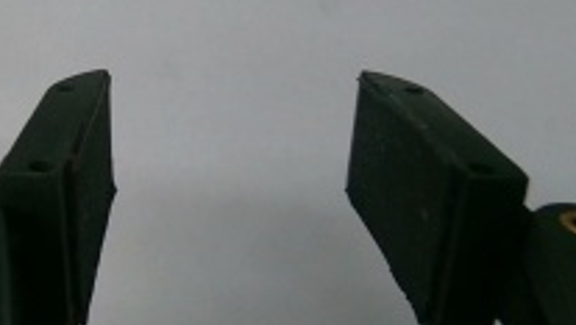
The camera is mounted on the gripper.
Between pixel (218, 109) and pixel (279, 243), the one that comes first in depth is pixel (279, 243).
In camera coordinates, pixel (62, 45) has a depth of 20.6 centimetres.
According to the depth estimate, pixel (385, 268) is 15.6 centimetres from the camera.
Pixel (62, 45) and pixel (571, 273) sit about 18.4 centimetres from each other.
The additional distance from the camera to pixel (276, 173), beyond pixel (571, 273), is 10.4 centimetres.
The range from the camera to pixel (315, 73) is 19.0 centimetres.
